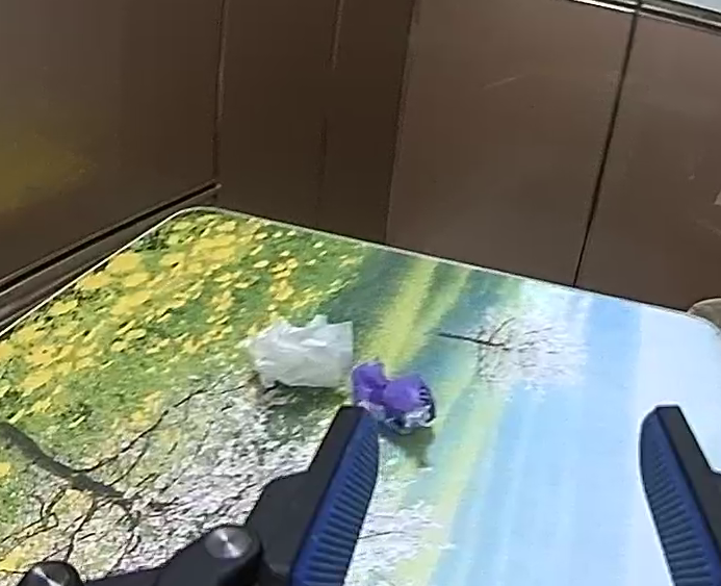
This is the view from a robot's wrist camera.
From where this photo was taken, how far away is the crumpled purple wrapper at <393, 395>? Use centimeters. 40.6
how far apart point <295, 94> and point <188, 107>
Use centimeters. 25.8
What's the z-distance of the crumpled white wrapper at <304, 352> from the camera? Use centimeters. 42.4
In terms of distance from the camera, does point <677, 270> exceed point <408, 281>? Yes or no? yes
